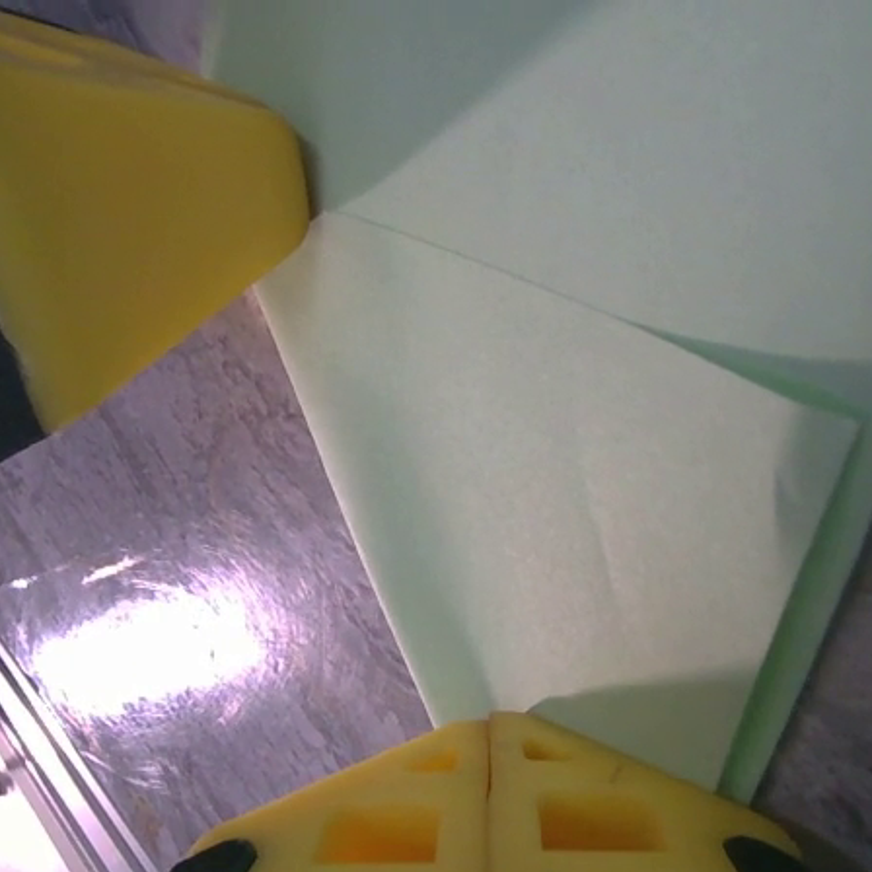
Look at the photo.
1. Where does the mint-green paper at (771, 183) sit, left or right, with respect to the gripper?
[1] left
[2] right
2
